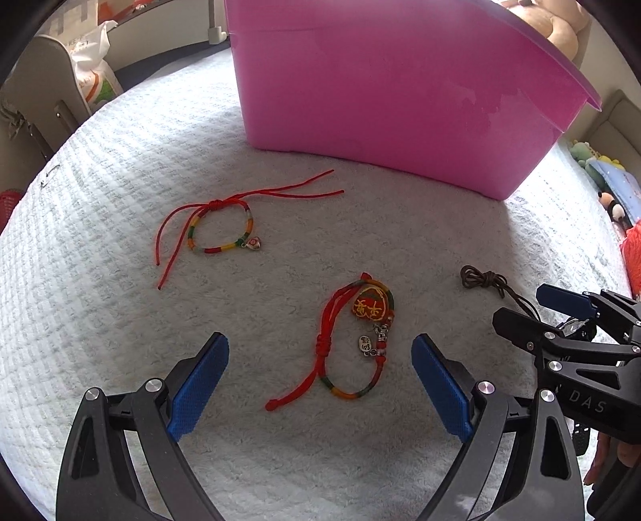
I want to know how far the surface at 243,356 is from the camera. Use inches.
Estimated at 4.8 in.

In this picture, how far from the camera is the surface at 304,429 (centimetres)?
About 10.5 cm.

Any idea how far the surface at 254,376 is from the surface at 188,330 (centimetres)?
It's about 4.8 cm.

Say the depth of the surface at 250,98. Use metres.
That's 0.163 m.

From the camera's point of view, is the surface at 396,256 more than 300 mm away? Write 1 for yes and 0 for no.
0

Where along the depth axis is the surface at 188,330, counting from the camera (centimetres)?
It's 12.5 cm away.

